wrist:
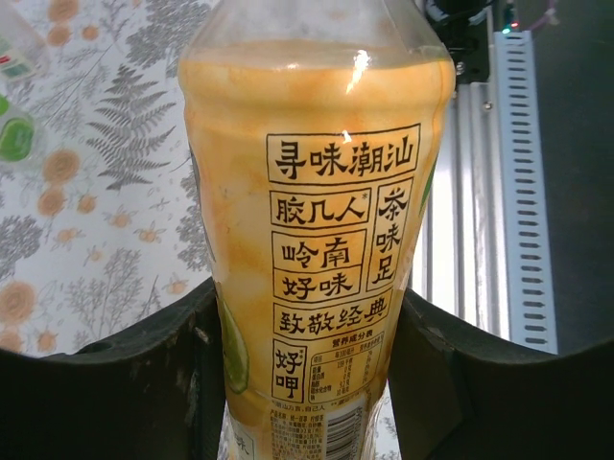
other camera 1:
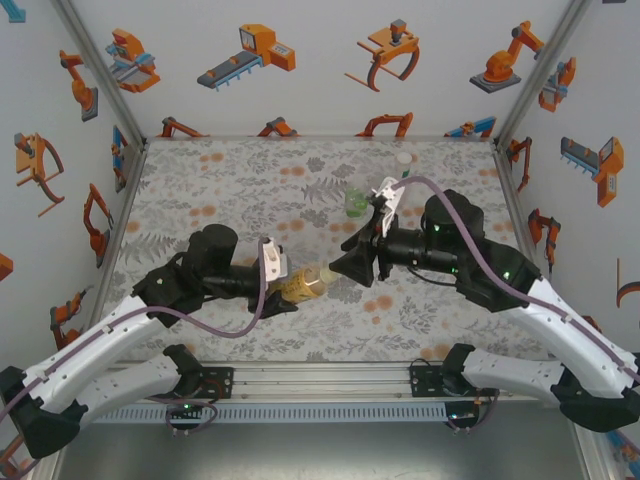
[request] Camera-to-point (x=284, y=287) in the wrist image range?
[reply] ~7.8 cm
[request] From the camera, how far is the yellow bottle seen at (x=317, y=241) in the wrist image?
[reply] ~7.1 cm
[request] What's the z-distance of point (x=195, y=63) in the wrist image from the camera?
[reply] ~6.7 cm
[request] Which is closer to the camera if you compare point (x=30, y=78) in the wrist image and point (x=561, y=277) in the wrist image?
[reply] point (x=561, y=277) in the wrist image
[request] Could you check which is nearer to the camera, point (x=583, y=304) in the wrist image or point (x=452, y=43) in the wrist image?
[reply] point (x=583, y=304) in the wrist image
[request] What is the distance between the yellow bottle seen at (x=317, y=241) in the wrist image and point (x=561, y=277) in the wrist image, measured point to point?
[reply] ~36.8 cm
